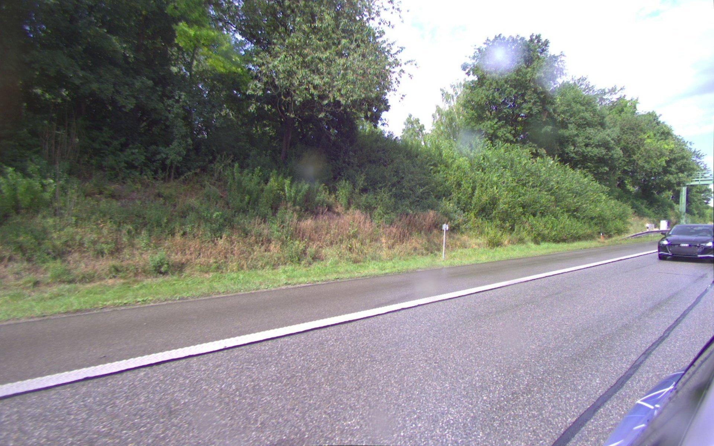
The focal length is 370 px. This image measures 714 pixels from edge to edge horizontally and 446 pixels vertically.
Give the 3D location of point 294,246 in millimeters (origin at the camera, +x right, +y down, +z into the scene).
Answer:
(-1900, 895, 12126)

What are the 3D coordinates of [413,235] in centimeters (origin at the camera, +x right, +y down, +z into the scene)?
(282, 71, 1693)

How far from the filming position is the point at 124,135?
493 inches

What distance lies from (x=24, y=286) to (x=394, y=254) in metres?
10.9

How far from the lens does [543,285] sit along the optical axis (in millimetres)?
8327

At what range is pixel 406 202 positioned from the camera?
59.1 ft

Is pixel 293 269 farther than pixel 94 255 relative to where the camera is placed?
Yes

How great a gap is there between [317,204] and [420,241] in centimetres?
500

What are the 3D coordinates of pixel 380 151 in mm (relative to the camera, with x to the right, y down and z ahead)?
(1604, -3739, 21251)

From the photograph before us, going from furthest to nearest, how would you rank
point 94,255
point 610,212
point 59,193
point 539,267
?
1. point 610,212
2. point 539,267
3. point 59,193
4. point 94,255

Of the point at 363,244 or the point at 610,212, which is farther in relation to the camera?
the point at 610,212

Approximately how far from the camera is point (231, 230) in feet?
38.7

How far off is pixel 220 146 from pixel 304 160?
173 inches

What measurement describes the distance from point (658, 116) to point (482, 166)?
145ft

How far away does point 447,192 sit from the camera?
68.7 ft

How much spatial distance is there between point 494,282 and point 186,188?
410 inches

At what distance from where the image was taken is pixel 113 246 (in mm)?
9441

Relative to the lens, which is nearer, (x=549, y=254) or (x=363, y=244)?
(x=363, y=244)

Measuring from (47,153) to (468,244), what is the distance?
17229 mm

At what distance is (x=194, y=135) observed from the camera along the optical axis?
1545cm

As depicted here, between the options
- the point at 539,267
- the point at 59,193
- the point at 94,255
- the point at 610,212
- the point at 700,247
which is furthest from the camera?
the point at 610,212

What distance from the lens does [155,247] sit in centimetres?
1006

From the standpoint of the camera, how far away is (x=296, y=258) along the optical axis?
12101 mm
